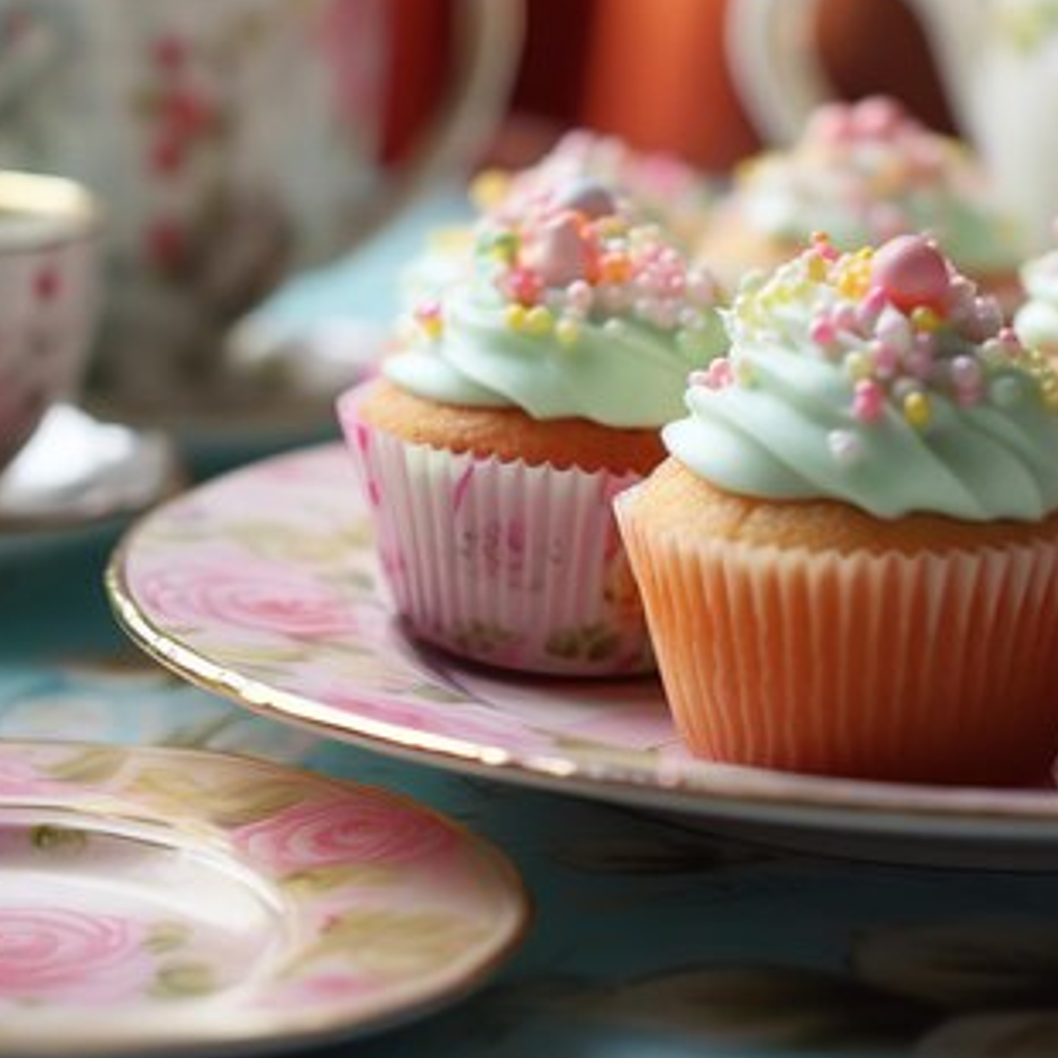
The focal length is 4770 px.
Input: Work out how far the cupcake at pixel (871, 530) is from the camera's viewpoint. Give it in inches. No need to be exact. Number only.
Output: 25
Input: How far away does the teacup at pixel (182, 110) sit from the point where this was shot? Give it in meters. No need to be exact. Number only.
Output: 0.89
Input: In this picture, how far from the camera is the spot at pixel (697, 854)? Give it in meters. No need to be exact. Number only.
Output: 0.63
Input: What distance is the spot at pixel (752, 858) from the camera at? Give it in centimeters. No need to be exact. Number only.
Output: 63
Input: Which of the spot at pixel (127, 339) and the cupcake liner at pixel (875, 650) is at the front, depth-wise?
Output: cupcake liner at pixel (875, 650)
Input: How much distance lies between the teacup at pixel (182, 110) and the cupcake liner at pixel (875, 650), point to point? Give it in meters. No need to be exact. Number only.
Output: 0.29
